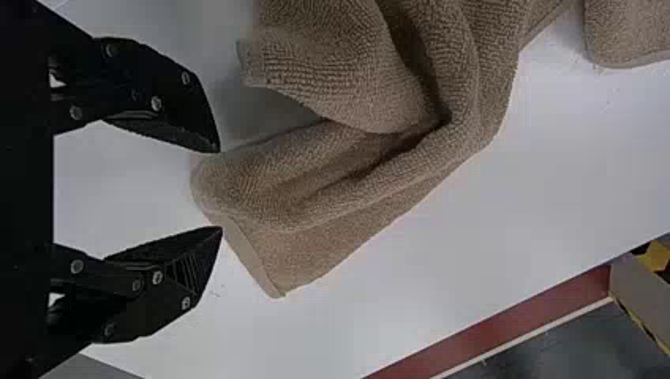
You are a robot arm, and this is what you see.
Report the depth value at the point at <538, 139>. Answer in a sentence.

The point at <538, 139> lies at roughly 274 millimetres from the camera.

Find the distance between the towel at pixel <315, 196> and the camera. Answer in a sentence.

From the viewpoint of this photo, the towel at pixel <315, 196> is 221 millimetres away.

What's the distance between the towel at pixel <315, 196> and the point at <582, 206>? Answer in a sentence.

The point at <582, 206> lies at a distance from the towel at pixel <315, 196> of about 284 millimetres.

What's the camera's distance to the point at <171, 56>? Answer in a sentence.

From where the picture was taken, the point at <171, 56> is about 179 millimetres away.

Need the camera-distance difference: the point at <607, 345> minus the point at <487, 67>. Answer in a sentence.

How much farther the point at <607, 345> is than the point at <487, 67> from the camera: 2826 millimetres.

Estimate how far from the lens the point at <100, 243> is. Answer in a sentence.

The distance from the camera to the point at <100, 243> is 240 millimetres.

